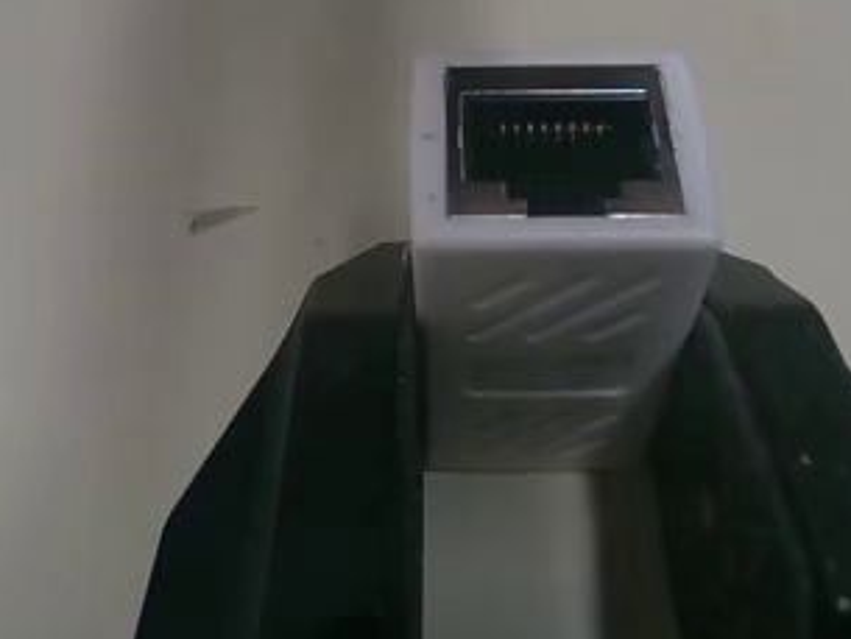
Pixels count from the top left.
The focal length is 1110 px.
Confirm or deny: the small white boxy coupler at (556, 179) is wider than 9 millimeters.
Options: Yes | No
Yes
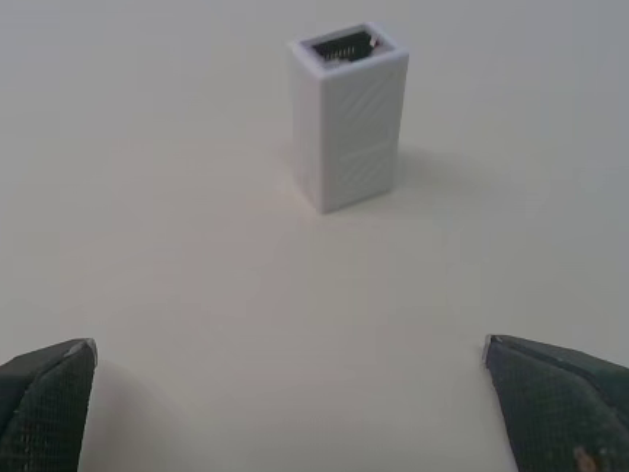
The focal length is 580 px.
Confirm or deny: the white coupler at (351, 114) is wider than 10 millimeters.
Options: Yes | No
Yes
